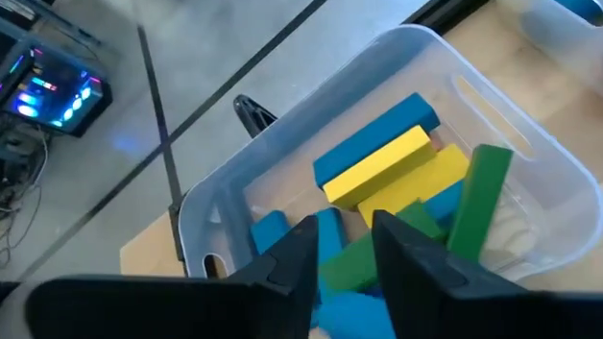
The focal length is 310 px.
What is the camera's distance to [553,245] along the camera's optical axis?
0.17m

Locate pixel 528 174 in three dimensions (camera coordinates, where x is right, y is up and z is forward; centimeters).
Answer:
(14.0, -0.3, 18.7)

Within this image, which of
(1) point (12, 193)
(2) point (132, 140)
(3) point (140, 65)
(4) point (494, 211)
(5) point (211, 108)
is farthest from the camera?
(1) point (12, 193)

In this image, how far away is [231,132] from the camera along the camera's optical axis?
161.6 centimetres

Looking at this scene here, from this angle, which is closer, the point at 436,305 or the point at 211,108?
the point at 436,305

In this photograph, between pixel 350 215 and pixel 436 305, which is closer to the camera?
pixel 436 305

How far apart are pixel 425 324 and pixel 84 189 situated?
109.27 inches

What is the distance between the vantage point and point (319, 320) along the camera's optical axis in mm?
174

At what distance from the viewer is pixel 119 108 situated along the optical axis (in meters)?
2.39

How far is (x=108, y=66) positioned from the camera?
273.9 cm

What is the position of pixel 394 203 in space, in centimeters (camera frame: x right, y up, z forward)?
(6.1, -2.2, 20.2)

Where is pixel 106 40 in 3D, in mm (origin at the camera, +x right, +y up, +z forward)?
(-1839, 1211, 2939)

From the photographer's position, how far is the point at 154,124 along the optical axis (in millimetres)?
2062

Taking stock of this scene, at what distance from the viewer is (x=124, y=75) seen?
8.280 feet

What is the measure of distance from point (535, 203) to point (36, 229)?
3.35 meters

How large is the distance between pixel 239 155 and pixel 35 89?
2908mm

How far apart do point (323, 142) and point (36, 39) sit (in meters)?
2.85

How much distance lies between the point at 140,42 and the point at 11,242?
2.08 m

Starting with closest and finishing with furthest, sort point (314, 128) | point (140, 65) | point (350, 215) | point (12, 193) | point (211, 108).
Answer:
1. point (350, 215)
2. point (314, 128)
3. point (211, 108)
4. point (140, 65)
5. point (12, 193)

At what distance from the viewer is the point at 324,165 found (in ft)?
0.74

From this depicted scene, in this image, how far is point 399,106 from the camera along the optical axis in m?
0.21

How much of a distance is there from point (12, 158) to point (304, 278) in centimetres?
383.2

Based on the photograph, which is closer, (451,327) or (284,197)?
(451,327)
